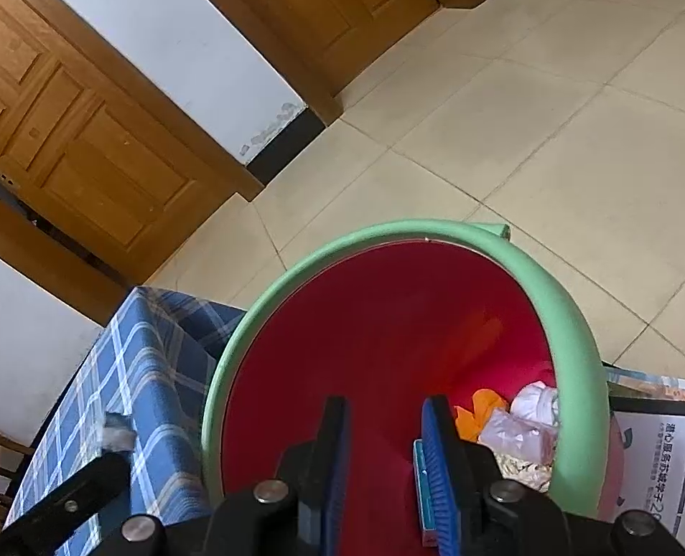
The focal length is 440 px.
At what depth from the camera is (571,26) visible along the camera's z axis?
3.835ft

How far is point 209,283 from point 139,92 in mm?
791

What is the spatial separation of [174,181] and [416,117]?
1.139 metres

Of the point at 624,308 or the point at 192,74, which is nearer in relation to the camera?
the point at 624,308

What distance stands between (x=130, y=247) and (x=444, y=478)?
7.297ft

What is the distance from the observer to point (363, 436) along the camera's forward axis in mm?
367

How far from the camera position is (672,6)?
921 mm

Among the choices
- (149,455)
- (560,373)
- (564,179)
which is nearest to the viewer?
(560,373)

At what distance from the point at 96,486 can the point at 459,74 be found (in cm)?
156.3

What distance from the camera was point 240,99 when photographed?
159.4cm

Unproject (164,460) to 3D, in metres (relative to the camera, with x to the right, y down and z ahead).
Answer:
(-0.113, 0.112, 0.242)

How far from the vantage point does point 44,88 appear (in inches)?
57.01

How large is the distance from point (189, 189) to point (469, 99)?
1.290m

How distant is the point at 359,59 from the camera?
1887mm

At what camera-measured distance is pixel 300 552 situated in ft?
0.218

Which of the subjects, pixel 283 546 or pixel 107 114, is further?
pixel 107 114

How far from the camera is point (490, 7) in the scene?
1.582 meters

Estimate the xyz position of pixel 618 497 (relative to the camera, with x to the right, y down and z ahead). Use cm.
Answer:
(22.6, 18.2, 27.9)

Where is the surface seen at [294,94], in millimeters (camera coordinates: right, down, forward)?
(-205, -739, 1665)

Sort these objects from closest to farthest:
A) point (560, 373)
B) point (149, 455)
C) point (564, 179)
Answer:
point (560, 373)
point (149, 455)
point (564, 179)

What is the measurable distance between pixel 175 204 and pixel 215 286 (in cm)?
59.4

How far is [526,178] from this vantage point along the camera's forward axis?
944 millimetres

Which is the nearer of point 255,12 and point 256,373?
point 256,373
